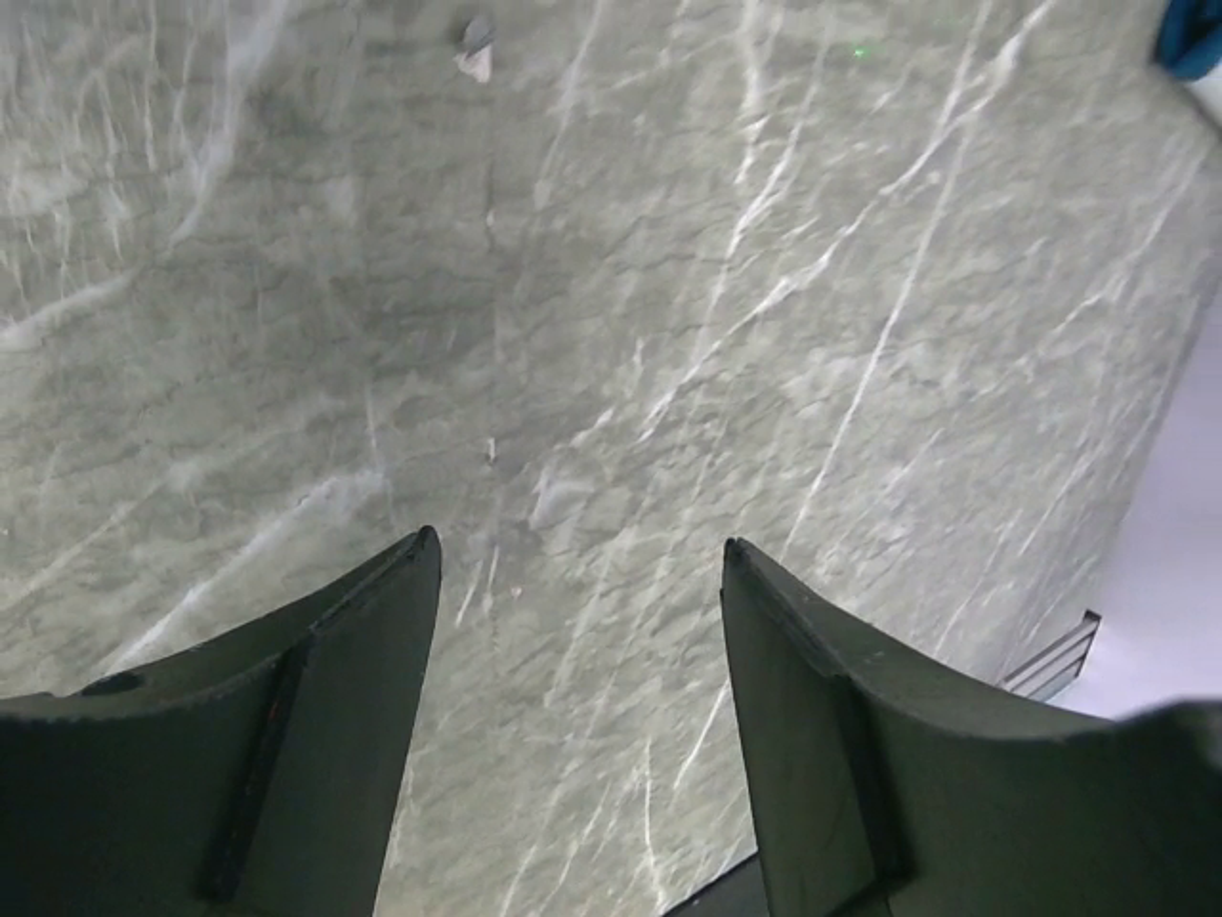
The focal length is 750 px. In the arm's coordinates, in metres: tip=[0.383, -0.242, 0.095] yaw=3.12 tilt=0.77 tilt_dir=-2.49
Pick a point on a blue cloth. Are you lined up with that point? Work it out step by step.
Blue cloth: at (1190, 37)
Spot straight below the gripper: (414, 428)
Error right in the picture ≈ 0.391 m
Error up in the picture ≈ 0.118 m
Picture right, in the arm's axes = (cos(yaw), sin(yaw)) = (cos(3.12), sin(3.12)) = (-1.000, 0.022)
Picture up, in the arm's axes = (-sin(yaw), cos(yaw)) = (-0.022, -1.000)
Move = error right × picture right + error up × picture up = 0.391 × (-1.000, 0.022) + 0.118 × (-0.022, -1.000) = (-0.394, -0.109) m
Goal = tip + move = (0.383, -0.242) + (-0.394, -0.109) = (-0.011, -0.351) m
Length of the move = √((-0.394)² + (-0.109)²) = 0.409 m
Lined up (within 0.02 m)? 0.409 ≥ 0.02, so no
